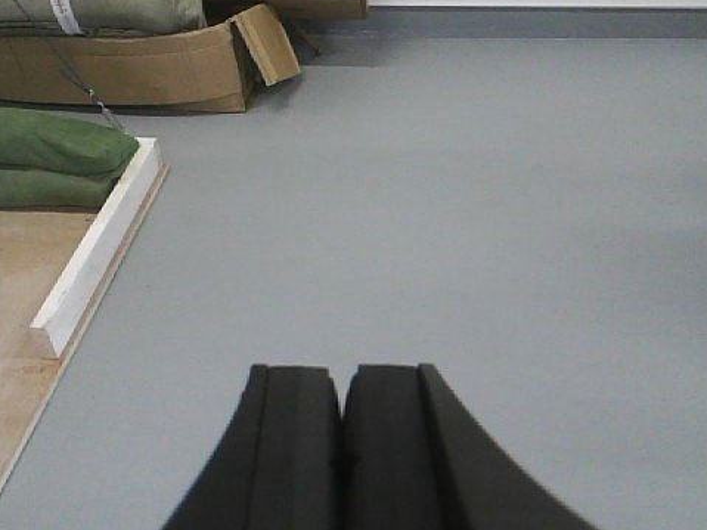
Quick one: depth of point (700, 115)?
About 2.03m.

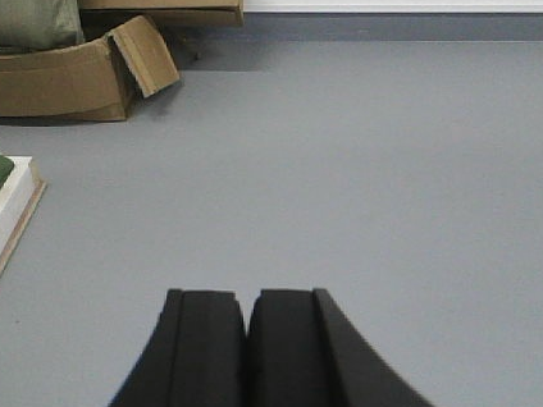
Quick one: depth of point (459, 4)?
About 2.22m.

